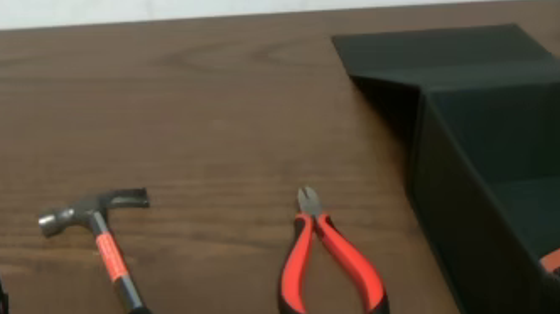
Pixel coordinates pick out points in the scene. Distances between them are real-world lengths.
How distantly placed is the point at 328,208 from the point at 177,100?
17.7 centimetres

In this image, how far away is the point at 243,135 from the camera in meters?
0.421

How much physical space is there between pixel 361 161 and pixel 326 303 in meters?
0.126

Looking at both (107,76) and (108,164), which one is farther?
(107,76)

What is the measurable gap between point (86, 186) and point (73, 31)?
0.873 feet

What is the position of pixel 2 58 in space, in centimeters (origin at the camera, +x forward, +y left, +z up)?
(53.1, 27.6, 9.8)

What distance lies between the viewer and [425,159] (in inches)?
12.69

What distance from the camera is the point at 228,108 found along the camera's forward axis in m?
0.452

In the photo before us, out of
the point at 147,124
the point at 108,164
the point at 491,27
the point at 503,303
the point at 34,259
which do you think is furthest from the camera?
the point at 491,27

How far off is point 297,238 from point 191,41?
0.297 metres

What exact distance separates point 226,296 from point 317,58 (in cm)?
27.8

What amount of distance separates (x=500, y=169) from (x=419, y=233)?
7.4 centimetres

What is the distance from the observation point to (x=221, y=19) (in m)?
0.591

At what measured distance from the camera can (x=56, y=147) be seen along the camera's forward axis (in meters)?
0.413

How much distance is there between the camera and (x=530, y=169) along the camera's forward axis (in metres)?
0.363

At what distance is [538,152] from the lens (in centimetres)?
35.5

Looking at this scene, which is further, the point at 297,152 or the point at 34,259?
the point at 297,152

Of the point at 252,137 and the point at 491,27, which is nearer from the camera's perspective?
the point at 252,137

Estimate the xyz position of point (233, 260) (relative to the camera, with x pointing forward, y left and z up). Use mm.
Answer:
(324, 27, -59)

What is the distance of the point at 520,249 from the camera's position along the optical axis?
227 mm

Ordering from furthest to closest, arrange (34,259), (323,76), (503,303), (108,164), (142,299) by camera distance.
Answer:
(323,76)
(108,164)
(34,259)
(142,299)
(503,303)

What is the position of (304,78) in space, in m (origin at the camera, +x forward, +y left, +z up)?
(0.487, -0.022, 0.071)

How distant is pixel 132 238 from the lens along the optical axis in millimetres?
338
